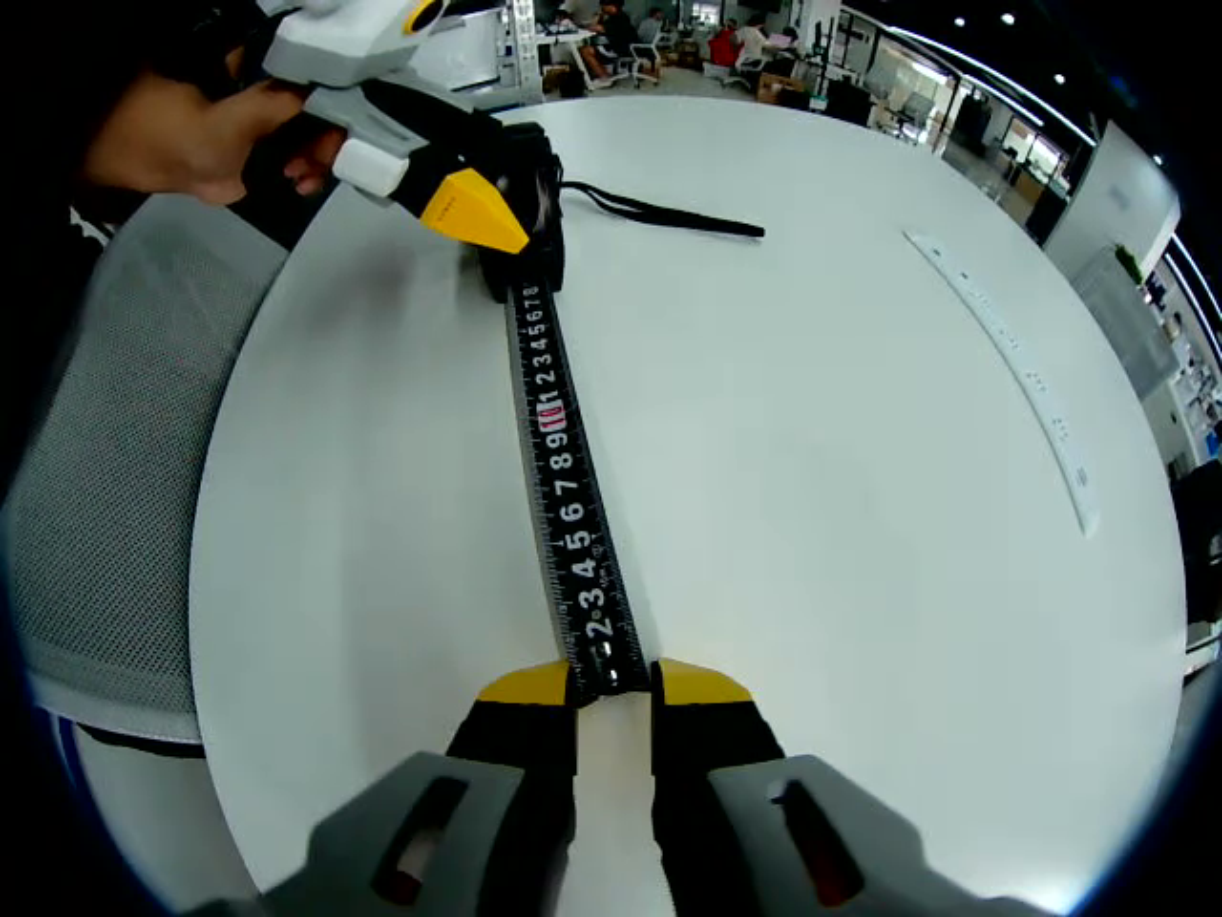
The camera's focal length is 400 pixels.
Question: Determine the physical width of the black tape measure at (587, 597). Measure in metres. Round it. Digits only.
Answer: 0.02

